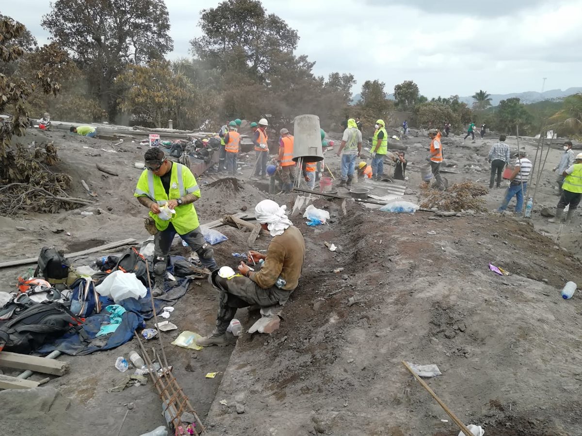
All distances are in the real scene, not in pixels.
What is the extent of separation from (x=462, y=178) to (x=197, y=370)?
13.3m

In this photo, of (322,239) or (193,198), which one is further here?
(322,239)

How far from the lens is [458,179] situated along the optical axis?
1404 cm

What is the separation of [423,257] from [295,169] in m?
5.54

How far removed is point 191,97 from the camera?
20188 mm

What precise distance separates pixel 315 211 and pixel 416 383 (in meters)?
5.09

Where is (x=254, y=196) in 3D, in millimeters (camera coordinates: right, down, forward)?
(-934, -551, 9820)

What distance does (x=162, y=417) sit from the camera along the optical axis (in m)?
3.21

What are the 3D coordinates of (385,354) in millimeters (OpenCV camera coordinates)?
(765, 1106, 3119)

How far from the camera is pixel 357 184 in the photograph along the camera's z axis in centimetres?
1029

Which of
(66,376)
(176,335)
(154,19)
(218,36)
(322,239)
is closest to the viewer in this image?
(66,376)

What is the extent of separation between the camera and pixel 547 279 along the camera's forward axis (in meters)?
4.71

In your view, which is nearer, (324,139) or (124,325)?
(124,325)

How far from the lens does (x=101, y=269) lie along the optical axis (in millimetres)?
5312

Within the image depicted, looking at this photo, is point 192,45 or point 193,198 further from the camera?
point 192,45

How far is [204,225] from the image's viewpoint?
6.89 m

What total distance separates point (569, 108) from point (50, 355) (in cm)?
2357

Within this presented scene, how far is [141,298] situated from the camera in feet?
15.5

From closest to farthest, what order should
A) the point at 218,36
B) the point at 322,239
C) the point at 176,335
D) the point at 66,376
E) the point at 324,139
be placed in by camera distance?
the point at 66,376, the point at 176,335, the point at 322,239, the point at 324,139, the point at 218,36

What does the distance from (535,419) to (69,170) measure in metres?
10.1

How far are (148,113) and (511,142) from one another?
22556 millimetres

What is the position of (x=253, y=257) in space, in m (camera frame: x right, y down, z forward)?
(-0.44, 0.47, 4.55)

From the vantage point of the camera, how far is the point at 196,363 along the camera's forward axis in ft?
12.7
